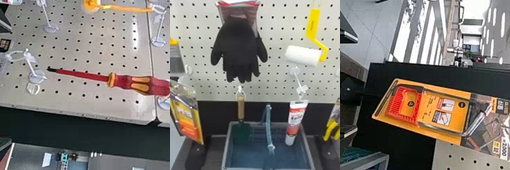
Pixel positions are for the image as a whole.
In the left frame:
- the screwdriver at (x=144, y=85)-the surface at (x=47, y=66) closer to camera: The screwdriver at (x=144, y=85)
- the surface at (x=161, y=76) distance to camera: 36.4 centimetres
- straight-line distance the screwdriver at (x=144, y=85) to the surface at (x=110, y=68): 13.6 centimetres
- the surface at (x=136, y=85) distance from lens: 23.9 centimetres
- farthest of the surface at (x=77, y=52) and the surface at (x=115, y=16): The surface at (x=115, y=16)
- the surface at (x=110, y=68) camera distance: 36.4 centimetres
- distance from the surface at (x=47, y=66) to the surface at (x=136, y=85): 20.9 centimetres
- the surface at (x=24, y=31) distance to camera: 39.6 centimetres
